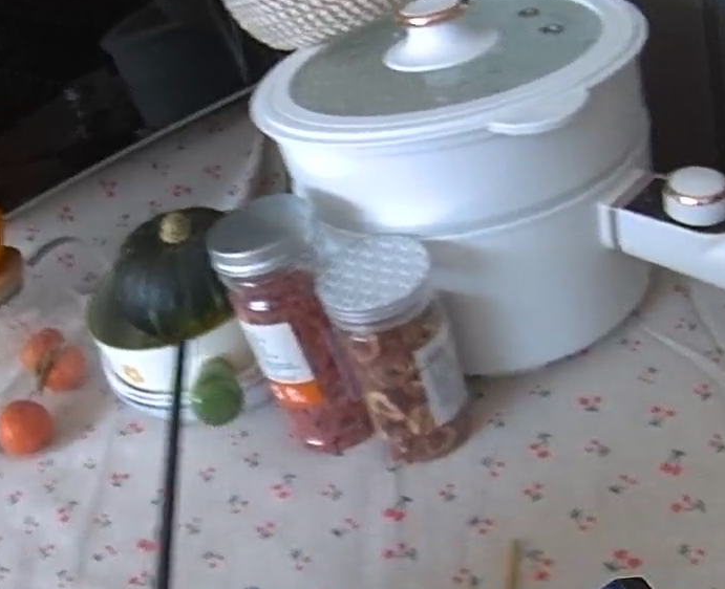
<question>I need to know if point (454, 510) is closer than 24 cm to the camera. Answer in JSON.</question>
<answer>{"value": false}</answer>
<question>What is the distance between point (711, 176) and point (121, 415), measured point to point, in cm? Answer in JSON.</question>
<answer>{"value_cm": 42.4}</answer>
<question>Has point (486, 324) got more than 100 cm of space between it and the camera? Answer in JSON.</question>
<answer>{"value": false}</answer>
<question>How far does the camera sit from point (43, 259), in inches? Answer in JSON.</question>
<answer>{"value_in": 21.7}</answer>
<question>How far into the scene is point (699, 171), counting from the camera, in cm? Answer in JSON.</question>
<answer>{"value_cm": 37.4}</answer>
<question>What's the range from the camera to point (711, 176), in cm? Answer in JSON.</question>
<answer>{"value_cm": 36.7}</answer>
